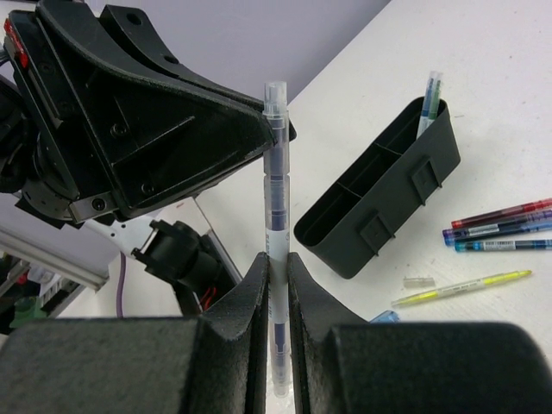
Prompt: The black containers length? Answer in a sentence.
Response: I'd say 22.7 centimetres.

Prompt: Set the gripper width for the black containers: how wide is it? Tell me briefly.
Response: About 10.5 centimetres.

